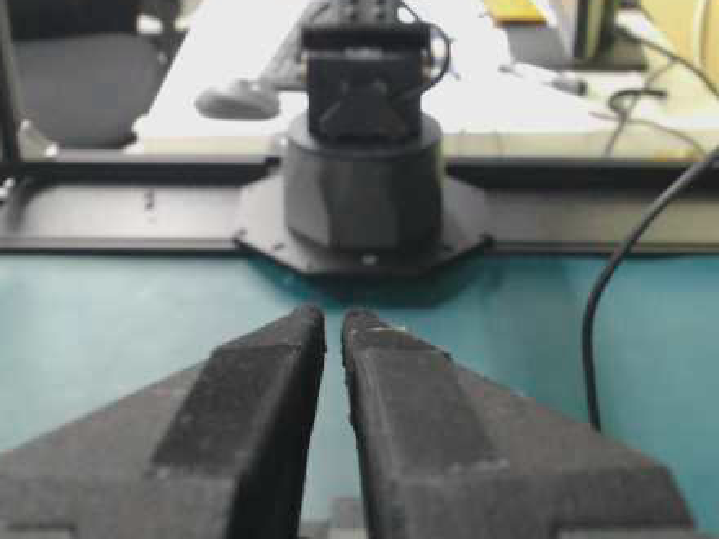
How far back from the lens is the spot at pixel (608, 363) in centimetres? A rough figure will do. Answer: approximately 70 cm
Find the distance between the spot at pixel (152, 178) and the camera. I need it in centimetres. A rough figure will do. Answer: approximately 93 cm
What's the z-distance of the spot at pixel (507, 368) from the camera in centimetres? A rough figure will do. Answer: approximately 69 cm
In terms of distance from the camera, does the spot at pixel (92, 265) exceed the spot at pixel (206, 74)? Reply YES or NO. Answer: NO
Looking at this photo, what's the depth of the spot at pixel (546, 347) in centimetres? A rough figure will do. Answer: approximately 71 cm
Please report the distance between the lens and the spot at pixel (0, 38). I need it in centimetres. A rough figure will do. Answer: approximately 89 cm
Not the pixel distance, the real one: how far is the spot at pixel (152, 178) from the spot at pixel (608, 363) in centimetres? A rough figure will do. Answer: approximately 44 cm
